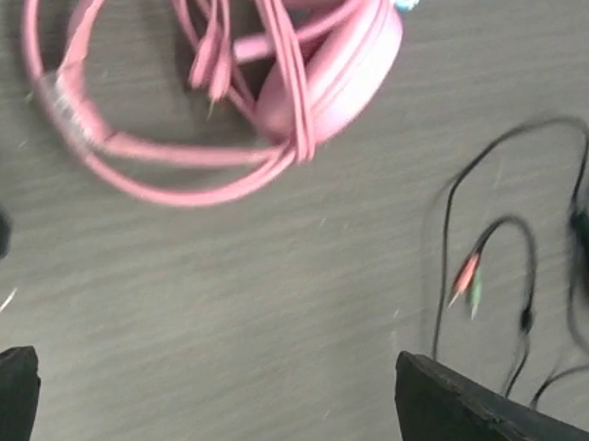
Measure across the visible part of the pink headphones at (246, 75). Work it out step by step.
Physical span ≈ 19.9 cm
Edge pixels: (30, 75), (385, 75)
Span in the image = 385 − 30 = 355 px
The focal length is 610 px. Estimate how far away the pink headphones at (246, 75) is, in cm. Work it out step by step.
Distance from the camera = focal length × physical span / span in the image = 610 × 19.9 / 355 = 34.2 cm
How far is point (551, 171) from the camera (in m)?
0.58
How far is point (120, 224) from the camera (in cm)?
38.9
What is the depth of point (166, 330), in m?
0.41
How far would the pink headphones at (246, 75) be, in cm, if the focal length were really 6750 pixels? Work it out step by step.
Distance from the camera = focal length × physical span / span in the image = 6750 × 19.9 / 355 = 378.4 cm
